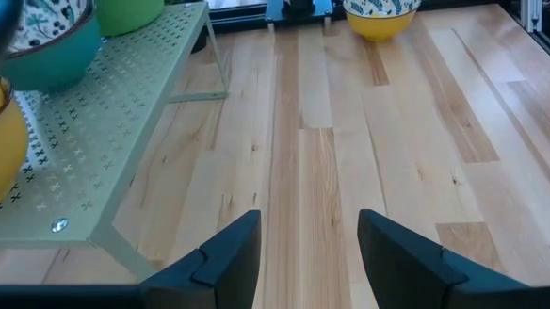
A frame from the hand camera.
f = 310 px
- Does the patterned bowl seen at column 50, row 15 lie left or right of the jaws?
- Left.
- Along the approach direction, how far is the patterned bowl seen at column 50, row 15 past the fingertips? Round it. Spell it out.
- Twenty-one centimetres.
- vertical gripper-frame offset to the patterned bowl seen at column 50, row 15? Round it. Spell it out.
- Up: ten centimetres.
